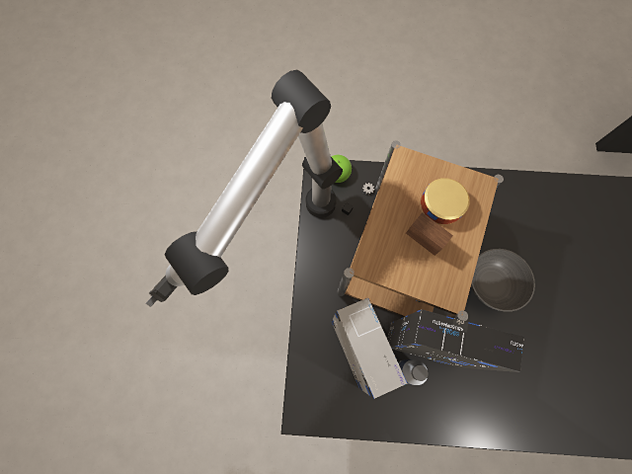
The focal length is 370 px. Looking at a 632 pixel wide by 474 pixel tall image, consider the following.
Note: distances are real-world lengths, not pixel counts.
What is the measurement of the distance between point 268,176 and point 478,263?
2.032 feet

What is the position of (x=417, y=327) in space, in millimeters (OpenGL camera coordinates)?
(169, -151, -625)

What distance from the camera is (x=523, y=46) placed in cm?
218.1

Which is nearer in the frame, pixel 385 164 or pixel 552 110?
pixel 385 164

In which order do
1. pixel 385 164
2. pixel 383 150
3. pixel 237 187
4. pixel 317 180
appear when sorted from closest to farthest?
pixel 237 187, pixel 317 180, pixel 385 164, pixel 383 150

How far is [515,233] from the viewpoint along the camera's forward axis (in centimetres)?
95.5

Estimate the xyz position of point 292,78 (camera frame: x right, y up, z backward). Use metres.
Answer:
(-0.032, 0.220, -0.518)

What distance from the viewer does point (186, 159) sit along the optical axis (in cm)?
194.7

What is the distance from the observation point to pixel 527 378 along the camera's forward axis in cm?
84.9

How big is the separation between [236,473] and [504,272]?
4.314 feet

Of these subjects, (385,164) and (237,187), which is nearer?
(237,187)

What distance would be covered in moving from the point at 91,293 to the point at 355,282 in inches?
55.77

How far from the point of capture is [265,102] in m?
2.057

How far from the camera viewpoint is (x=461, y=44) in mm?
2184

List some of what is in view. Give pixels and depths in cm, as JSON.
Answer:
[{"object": "bottle", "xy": [414, 371], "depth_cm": 74.2}, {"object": "box", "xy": [367, 349], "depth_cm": 65.8}, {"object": "bowl", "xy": [503, 280], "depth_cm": 91.4}, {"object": "can", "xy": [444, 200], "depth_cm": 70.0}]

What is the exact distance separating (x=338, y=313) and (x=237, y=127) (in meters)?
1.584

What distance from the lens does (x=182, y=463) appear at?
1.523 meters

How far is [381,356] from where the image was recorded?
0.654m
